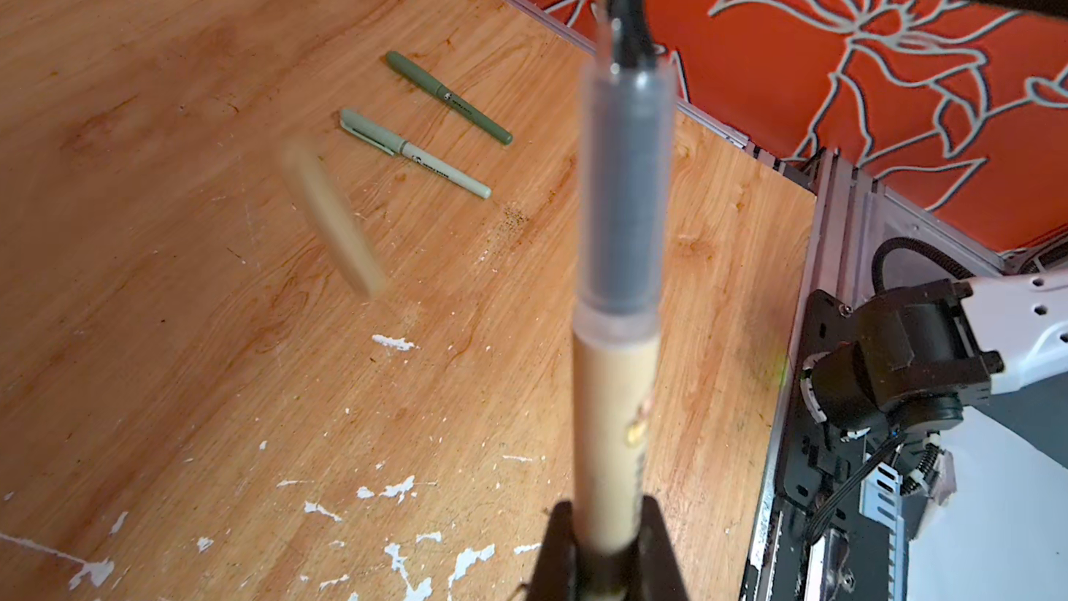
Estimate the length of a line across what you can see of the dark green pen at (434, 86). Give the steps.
Real span ≈ 13.9 cm
Edge pixels: (387, 54), (512, 140)
Span in pixels = √((512 − 387)² + (140 − 54)²) = 152 px
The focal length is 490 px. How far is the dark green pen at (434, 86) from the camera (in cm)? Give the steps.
Distance = focal length × real span ÷ span in pixels = 490 × 13.9 ÷ 152 = 44.8 cm
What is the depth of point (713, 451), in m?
0.388
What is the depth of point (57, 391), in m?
0.281
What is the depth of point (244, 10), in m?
0.447
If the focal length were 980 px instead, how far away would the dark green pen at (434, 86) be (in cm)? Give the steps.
Distance = focal length × real span ÷ span in pixels = 980 × 13.9 ÷ 152 = 89.6 cm
